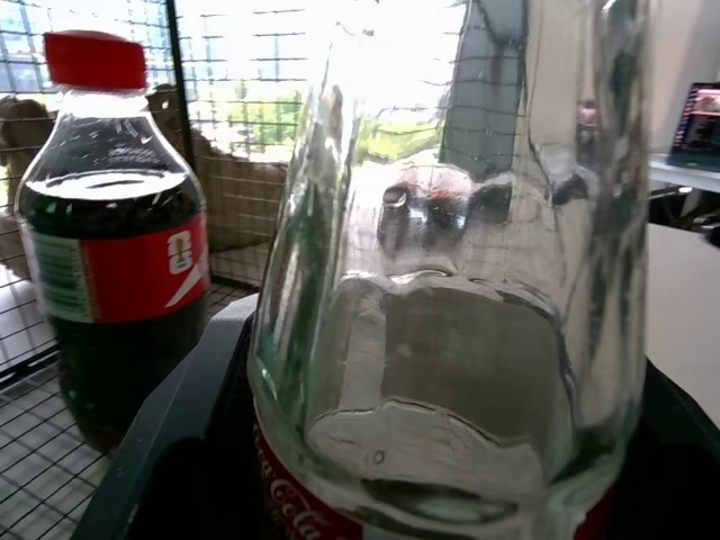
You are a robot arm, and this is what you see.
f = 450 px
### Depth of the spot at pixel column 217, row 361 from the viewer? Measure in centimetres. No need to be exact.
I'd say 7 centimetres.

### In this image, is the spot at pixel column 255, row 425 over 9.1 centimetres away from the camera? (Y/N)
N

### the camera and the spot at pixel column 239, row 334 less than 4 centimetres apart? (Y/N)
N

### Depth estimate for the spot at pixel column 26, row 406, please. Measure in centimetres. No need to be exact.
Approximately 20 centimetres.

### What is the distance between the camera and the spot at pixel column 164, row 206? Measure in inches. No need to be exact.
It's about 6 inches away.

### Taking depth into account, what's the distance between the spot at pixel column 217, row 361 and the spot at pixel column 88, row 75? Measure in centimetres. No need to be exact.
Around 12 centimetres, point to point.

